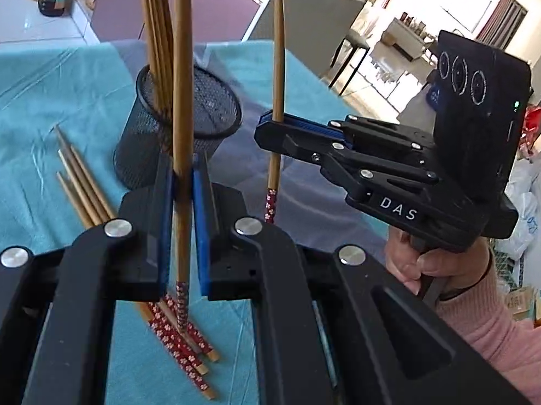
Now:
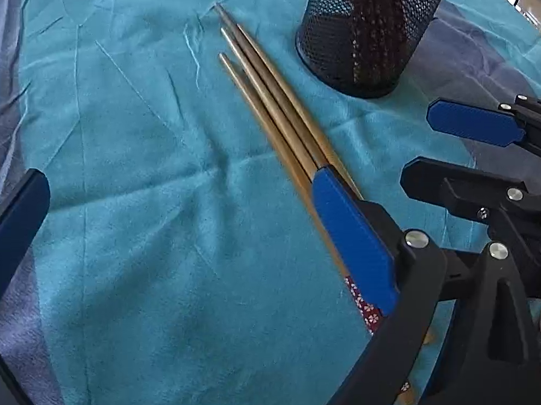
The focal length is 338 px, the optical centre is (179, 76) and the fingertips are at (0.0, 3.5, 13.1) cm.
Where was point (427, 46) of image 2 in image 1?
[226, 152]
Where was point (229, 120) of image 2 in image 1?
[65, 225]
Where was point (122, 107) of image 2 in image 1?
out of view
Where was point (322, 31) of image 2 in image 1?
[133, 150]
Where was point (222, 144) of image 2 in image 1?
[60, 241]
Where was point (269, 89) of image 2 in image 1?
[92, 202]
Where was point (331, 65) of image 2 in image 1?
[138, 177]
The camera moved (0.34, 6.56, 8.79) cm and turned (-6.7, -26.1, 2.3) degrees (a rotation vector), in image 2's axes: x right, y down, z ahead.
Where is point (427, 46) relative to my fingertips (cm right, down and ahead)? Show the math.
In image 1: (226, 152)
Lens distortion: too large to triangulate
Depth by eye ≈ 23.1 cm
Right of the camera ≈ 21.3 cm
Down from the camera ≈ -2.6 cm
Offset = (right, down, depth) − fingertips = (21.3, -2.6, 23.1) − (0.0, 3.5, 13.1) = (21.3, -6.1, 10.0) cm
Would the fingertips close on that exact spot? no
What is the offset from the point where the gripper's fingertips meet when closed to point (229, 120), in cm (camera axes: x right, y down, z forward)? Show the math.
In image 1: (65, 225)
Lens distortion: too large to triangulate
Depth by eye ≈ 17.9 cm
Right of the camera = (x − centre x) × depth / focal length = (229 − 179) × 17.9 / 338 = 2.6 cm
Down from the camera = (y − centre y) × depth / focal length = (120 − 76) × 17.9 / 338 = 2.3 cm
Offset = (right, down, depth) − fingertips = (2.6, 2.3, 17.9) − (0.0, 3.5, 13.1) = (2.6, -1.2, 4.8) cm
Would the fingertips close on that exact spot? no
